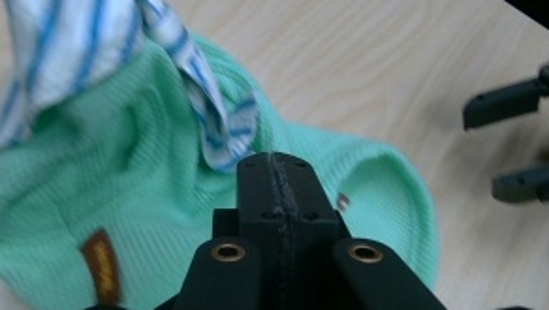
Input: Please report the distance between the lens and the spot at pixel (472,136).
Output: roughly 11.1 in
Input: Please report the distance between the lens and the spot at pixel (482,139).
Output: roughly 11.1 in
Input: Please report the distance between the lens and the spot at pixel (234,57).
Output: roughly 9.8 in
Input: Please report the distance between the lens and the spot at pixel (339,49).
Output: roughly 11.3 in
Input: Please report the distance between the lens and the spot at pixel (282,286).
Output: roughly 3.1 in
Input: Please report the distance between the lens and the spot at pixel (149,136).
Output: roughly 6.7 in
